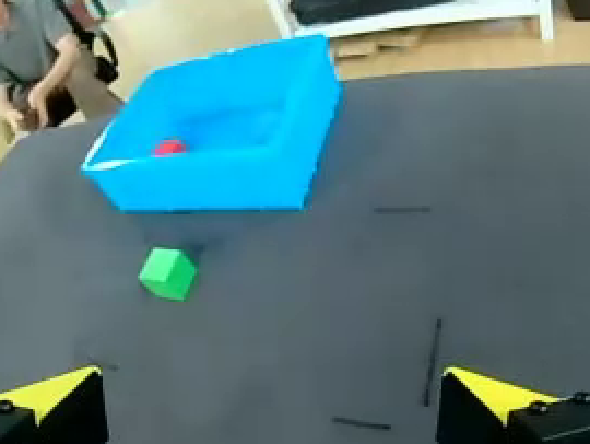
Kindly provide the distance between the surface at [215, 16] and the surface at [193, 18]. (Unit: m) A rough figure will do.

approx. 0.25m

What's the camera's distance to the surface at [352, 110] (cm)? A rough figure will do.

approx. 45cm

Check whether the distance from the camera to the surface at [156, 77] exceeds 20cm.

yes

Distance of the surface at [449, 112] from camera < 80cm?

yes

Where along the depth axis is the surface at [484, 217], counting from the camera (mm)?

approx. 316mm

